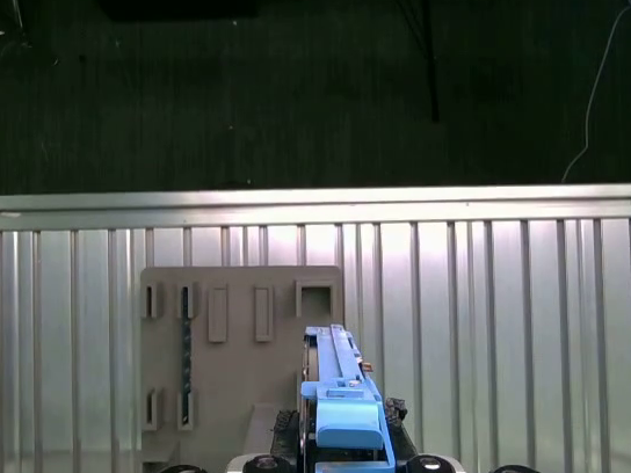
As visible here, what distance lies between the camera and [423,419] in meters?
0.48

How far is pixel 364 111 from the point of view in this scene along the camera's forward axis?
1.30m

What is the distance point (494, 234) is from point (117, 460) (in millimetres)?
460

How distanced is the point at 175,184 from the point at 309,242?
2.930ft

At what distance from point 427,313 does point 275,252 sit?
172 millimetres

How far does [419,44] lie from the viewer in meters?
1.32

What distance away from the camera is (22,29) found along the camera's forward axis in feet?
4.18

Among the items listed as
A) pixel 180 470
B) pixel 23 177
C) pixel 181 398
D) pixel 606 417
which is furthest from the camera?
pixel 23 177

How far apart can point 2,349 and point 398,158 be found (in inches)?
41.63

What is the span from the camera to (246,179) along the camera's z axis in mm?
1283

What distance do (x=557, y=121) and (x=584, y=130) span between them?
0.08m

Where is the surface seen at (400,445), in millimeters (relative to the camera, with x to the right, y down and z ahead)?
(24, 60, 130)

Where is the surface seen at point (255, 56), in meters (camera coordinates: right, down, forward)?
(-0.169, -0.510, 1.297)

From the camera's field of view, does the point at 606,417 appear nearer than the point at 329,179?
Yes

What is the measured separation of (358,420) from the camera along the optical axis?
0.13 metres

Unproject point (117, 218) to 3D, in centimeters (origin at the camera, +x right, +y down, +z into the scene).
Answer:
(-20.6, -1.9, 47.6)

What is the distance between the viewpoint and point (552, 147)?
1.33m

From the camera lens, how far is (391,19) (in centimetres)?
131.6

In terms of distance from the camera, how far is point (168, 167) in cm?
127.7

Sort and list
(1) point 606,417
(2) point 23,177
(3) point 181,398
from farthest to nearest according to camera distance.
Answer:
(2) point 23,177, (1) point 606,417, (3) point 181,398

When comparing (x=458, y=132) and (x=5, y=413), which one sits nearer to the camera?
(x=5, y=413)

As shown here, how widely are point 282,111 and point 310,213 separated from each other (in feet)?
2.88
